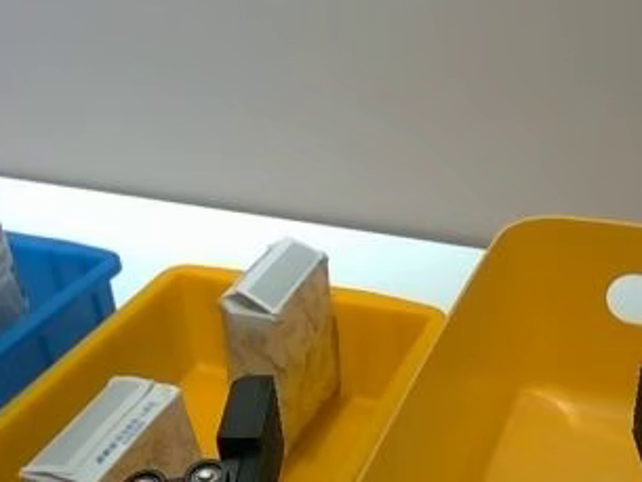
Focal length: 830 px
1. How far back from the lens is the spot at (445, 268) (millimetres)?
About 648 mm.
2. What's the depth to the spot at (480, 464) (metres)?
About 0.439 m.
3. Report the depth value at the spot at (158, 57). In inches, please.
About 28.4 in.
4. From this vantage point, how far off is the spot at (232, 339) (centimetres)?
About 42.0 cm.
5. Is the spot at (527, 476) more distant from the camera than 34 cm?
Yes.
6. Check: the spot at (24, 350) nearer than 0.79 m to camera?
Yes.
